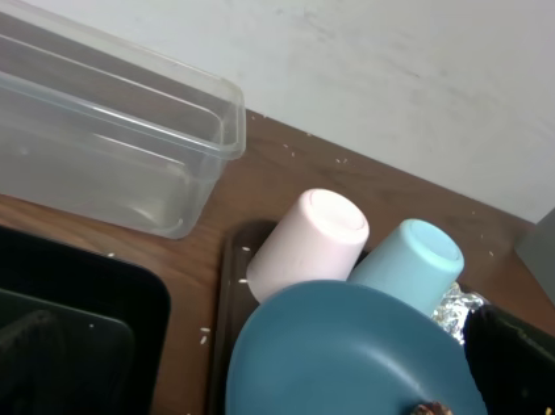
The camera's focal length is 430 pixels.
Splitting the image down the middle, would the left piece hold more or less of the blue cup than the right piece?
(a) more
(b) less
Answer: (b)
Relative to the blue cup, is steering to the left a move toward or away from it?
(a) toward
(b) away from
Answer: (b)
